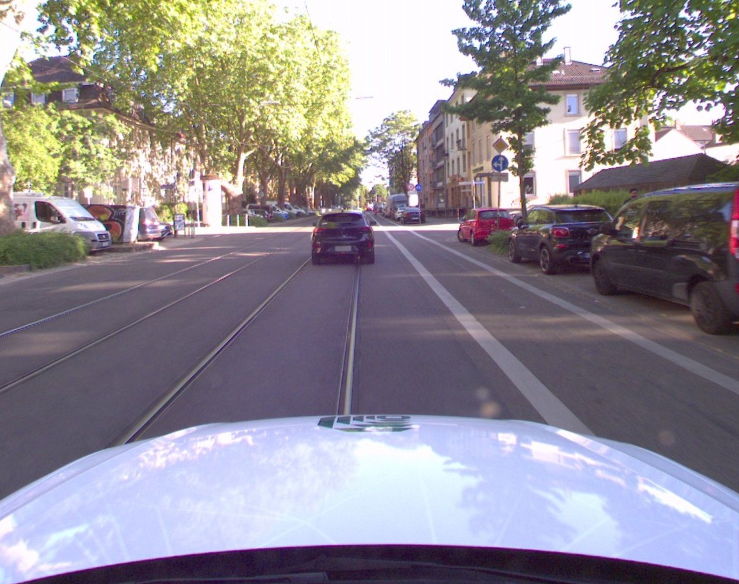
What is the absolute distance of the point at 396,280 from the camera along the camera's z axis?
39.0ft

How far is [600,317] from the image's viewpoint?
8054mm

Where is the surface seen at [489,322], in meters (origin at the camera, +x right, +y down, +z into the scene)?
(1.59, 0.36, 7.75)

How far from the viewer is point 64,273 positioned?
1598 cm

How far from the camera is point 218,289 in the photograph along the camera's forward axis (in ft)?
36.5

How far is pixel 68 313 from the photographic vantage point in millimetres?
8904

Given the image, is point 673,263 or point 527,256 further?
point 527,256

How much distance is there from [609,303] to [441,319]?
10.9ft

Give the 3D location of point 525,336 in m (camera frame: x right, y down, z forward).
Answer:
(1.84, 0.49, 6.94)

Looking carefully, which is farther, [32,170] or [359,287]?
[32,170]

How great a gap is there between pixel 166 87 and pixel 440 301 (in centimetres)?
3693

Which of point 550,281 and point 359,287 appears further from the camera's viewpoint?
point 550,281

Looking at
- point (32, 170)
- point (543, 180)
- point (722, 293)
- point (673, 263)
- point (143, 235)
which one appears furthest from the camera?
point (543, 180)

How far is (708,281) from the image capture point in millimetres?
6943

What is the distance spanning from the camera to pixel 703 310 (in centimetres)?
709

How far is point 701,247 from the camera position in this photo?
7.00m

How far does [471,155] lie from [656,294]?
4351 centimetres

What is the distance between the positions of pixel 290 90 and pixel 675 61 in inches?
1217

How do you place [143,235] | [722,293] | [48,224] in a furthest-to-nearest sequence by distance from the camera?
[143,235]
[48,224]
[722,293]

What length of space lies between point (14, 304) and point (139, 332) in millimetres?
4350

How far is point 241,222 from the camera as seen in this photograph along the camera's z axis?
154 ft

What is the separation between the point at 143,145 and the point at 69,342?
55.3m

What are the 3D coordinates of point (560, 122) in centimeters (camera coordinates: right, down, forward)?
(1409, -1237, 4069)
